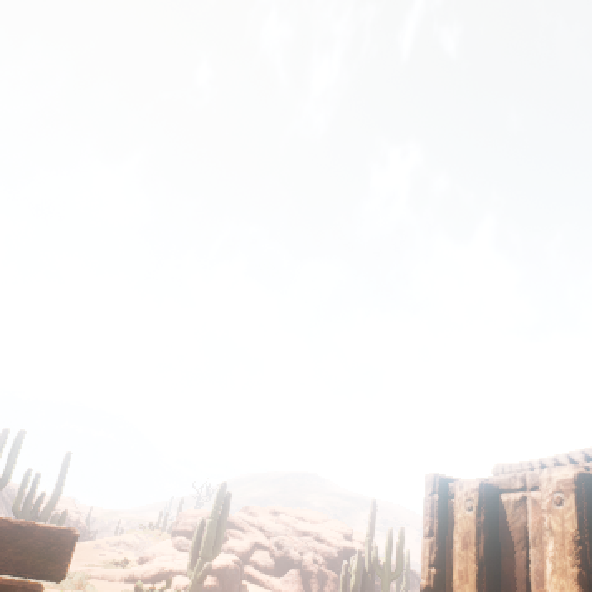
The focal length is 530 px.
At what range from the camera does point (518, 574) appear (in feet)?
3.50

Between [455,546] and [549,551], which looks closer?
[549,551]

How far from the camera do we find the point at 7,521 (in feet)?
6.87

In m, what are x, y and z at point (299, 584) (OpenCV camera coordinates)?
(0.22, 14.08, 25.34)

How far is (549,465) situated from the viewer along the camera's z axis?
1.11 meters

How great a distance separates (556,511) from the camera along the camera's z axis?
3.17ft

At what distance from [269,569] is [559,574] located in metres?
28.9

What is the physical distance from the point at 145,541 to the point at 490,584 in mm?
32769

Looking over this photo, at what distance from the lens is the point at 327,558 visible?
26.9 metres

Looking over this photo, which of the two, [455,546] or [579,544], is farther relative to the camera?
[455,546]

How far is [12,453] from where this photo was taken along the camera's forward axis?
63.4 feet

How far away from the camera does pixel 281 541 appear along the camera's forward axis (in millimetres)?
27874

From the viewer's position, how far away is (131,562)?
2703 centimetres

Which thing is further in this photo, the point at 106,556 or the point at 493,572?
the point at 106,556

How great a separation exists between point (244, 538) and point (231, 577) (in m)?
6.49

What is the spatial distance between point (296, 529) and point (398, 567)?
14.1m

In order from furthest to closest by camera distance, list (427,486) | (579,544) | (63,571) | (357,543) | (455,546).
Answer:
(357,543) → (63,571) → (427,486) → (455,546) → (579,544)

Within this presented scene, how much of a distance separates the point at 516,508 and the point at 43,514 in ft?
65.9

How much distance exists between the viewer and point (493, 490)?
1.19m

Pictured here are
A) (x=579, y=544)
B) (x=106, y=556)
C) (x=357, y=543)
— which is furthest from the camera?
(x=357, y=543)

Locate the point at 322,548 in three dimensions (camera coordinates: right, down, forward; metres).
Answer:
(1.46, 13.35, 27.50)

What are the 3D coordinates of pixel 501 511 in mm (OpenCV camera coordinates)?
(467, 490, 1163)

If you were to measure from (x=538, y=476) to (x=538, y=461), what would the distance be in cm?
5
